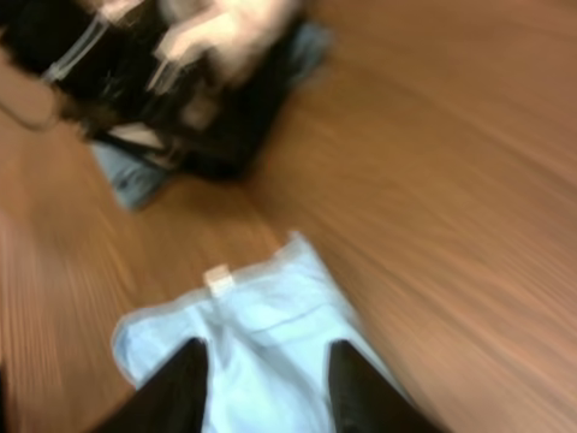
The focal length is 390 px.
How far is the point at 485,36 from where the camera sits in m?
0.41

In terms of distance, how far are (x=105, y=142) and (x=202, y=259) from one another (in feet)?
0.52

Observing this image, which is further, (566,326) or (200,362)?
(566,326)

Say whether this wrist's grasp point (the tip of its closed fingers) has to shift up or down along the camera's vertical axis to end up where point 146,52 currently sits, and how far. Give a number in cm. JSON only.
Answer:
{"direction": "up", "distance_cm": 13.5}

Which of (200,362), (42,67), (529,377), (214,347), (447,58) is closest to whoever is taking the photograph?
(200,362)

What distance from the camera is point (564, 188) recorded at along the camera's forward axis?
1.043 ft

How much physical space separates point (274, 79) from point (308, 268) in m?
0.23

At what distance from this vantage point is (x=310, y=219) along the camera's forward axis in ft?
1.28

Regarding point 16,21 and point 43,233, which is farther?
point 43,233

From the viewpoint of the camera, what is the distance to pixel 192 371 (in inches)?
2.97

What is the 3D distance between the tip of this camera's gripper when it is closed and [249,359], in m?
0.25

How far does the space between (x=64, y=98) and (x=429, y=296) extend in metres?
0.31

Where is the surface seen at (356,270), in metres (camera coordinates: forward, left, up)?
(0.349, -0.059, -0.047)

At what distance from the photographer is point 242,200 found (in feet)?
1.42

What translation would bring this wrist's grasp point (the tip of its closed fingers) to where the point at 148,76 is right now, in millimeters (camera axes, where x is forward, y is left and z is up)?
(134, 79, 119)

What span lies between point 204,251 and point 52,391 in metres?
0.23

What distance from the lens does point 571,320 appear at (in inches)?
10.92

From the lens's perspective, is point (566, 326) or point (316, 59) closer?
point (566, 326)

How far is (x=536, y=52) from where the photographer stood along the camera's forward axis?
382mm

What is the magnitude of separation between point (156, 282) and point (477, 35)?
1.421 feet

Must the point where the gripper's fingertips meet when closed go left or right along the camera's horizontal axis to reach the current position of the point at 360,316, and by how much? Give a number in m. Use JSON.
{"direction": "right", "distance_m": 0.065}

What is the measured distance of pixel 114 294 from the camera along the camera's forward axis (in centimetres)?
44.1

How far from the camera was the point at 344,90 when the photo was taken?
0.45 metres

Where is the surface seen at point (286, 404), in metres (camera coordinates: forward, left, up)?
(0.303, 0.002, -0.146)

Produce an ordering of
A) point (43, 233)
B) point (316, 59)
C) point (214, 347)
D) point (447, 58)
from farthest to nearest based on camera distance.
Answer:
1. point (43, 233)
2. point (316, 59)
3. point (447, 58)
4. point (214, 347)

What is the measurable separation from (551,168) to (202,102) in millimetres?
283

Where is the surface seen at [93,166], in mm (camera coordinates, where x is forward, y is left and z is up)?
(570, 295, 75)
